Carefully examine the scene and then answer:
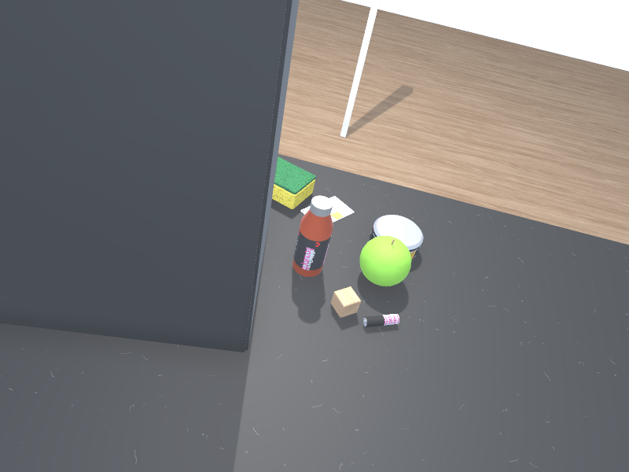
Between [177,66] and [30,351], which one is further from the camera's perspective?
[30,351]

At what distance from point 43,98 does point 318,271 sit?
1.394ft

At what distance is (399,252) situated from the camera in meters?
0.64

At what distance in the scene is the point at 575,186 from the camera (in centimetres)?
253.6

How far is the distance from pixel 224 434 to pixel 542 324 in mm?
498

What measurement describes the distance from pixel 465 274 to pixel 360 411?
319 millimetres

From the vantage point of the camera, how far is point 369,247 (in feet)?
2.13

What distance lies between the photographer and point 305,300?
2.074 feet

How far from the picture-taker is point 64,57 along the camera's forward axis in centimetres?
30.9

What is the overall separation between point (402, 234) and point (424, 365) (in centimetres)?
22.1

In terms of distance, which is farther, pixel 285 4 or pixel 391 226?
pixel 391 226

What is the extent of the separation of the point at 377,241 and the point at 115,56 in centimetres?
43.5

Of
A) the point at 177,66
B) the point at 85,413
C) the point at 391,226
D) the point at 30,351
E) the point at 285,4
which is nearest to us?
the point at 285,4

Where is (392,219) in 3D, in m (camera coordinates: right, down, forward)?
(0.133, -0.029, 0.748)

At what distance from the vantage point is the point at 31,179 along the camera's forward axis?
1.254 ft

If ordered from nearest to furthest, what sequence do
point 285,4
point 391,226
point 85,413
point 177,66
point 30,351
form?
point 285,4
point 177,66
point 85,413
point 30,351
point 391,226

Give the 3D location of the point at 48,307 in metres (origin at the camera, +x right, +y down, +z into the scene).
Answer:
(-0.304, 0.082, 0.504)

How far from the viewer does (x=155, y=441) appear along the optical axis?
46.0 cm

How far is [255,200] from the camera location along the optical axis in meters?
0.39

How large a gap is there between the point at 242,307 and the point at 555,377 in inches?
17.48

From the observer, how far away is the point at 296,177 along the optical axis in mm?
781

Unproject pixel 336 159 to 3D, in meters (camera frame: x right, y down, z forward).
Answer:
(0.118, -0.402, 2.311)

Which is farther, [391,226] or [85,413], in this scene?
[391,226]
